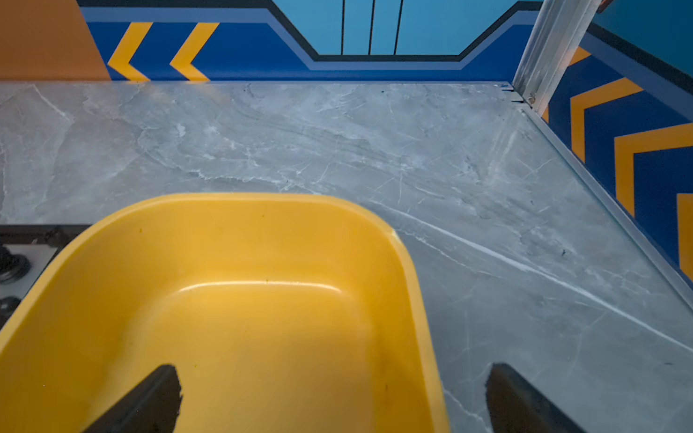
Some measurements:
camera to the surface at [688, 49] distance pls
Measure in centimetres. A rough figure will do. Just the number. 28
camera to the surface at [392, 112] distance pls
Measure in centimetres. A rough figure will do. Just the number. 36
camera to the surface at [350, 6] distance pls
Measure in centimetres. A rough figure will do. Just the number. 38
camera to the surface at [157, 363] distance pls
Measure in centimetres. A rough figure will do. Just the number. 17
